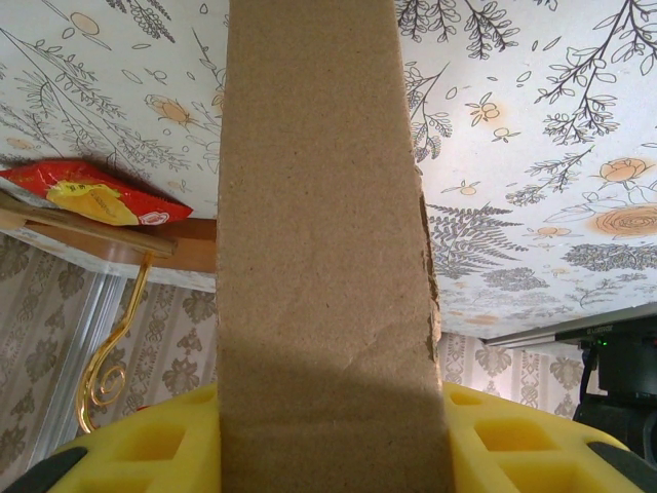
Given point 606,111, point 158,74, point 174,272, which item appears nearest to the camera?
point 606,111

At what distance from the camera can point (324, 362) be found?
0.226 ft

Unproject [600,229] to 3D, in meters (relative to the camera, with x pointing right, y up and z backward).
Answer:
(0.151, 0.009, -0.223)

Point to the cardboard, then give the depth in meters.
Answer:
(318, 205), 0.075 meters

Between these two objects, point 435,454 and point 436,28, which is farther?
point 436,28

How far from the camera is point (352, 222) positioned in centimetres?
7.4

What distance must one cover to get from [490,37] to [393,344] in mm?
99

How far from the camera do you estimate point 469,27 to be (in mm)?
115

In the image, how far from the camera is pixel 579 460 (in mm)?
58

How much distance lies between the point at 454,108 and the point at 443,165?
0.136ft

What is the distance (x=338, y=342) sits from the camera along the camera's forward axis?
2.73 inches

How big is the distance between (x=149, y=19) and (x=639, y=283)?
0.350 metres

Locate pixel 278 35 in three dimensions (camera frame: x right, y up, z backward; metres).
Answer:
(-0.011, 0.045, -0.086)

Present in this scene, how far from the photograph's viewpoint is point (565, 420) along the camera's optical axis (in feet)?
0.226

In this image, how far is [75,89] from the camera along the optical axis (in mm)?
178

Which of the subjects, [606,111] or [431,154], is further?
[431,154]

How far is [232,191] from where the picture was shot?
0.251 feet

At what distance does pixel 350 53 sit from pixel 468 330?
0.611 metres
